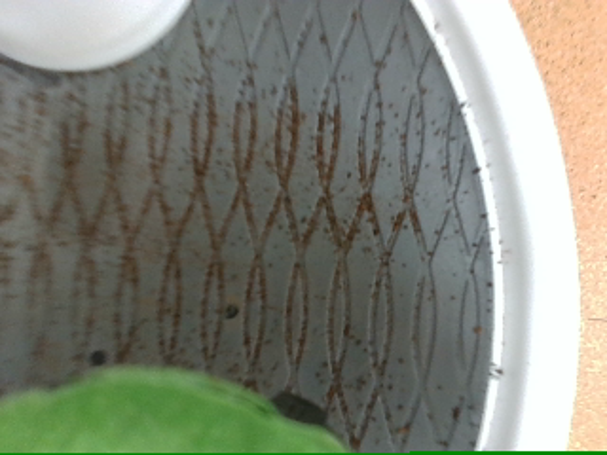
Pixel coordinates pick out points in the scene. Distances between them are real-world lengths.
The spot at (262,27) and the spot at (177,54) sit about 21mm from each other.
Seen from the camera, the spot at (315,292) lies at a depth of 136mm.
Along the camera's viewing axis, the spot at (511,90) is 129mm out.
